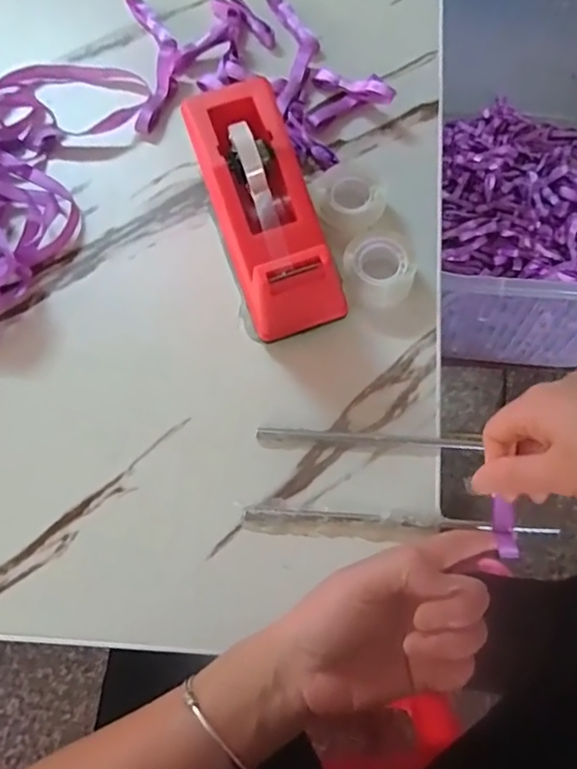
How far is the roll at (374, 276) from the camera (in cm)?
39.2
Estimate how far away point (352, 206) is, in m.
0.395
